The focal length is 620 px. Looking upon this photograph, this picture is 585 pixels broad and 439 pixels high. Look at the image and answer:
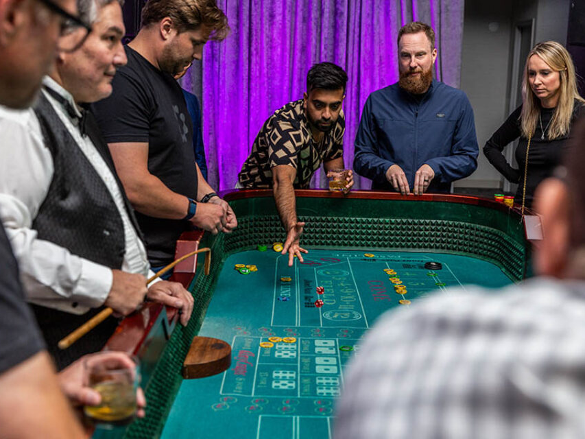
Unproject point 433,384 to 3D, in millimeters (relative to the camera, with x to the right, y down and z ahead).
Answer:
(110, 129, 485)

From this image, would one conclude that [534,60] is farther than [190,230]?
Yes

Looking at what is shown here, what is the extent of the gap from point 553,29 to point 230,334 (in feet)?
19.4

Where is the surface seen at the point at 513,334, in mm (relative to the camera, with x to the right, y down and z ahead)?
(169, 88, 473)

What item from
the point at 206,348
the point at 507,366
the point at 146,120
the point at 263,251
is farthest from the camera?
the point at 263,251

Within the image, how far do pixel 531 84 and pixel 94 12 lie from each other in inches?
96.8

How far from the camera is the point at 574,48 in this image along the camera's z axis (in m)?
5.78

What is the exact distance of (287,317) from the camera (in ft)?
7.20

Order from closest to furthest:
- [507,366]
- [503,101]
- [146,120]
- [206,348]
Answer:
1. [507,366]
2. [206,348]
3. [146,120]
4. [503,101]

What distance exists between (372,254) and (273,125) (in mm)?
816

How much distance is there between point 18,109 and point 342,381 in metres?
1.21

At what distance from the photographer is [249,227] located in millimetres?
3158

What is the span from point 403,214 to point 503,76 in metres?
5.20

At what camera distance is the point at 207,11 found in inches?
91.9

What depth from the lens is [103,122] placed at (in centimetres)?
208

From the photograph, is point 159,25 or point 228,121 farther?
point 228,121

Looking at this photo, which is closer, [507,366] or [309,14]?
[507,366]

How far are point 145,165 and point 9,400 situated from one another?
61.4 inches

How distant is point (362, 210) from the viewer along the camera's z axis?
10.8 feet

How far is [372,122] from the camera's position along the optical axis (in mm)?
3741

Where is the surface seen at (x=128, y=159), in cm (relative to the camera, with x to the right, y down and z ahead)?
(-55, -20, 210)

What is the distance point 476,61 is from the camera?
7699 millimetres

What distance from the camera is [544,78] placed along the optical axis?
3.17 m
